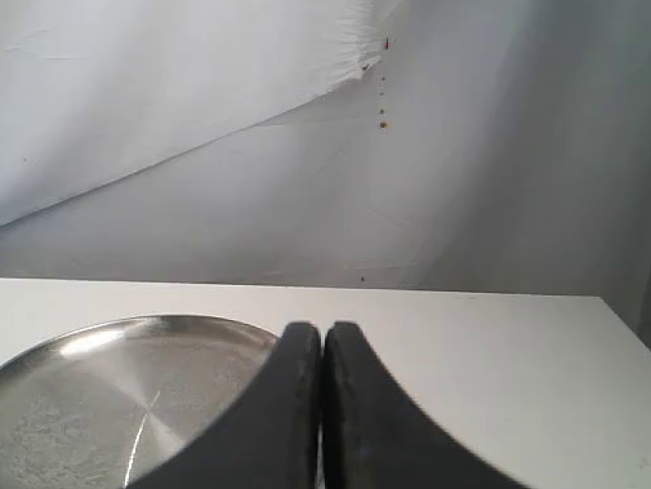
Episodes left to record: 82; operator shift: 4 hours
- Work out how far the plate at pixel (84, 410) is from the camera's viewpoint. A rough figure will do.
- About 19 in
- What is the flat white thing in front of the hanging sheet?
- A tabletop
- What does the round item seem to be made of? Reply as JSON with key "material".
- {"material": "metal"}
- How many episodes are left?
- There are 82 episodes left to record.
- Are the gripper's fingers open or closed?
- The gripper's fingers look closed, or very nearly so.
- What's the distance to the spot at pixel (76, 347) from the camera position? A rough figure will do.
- About 22 in
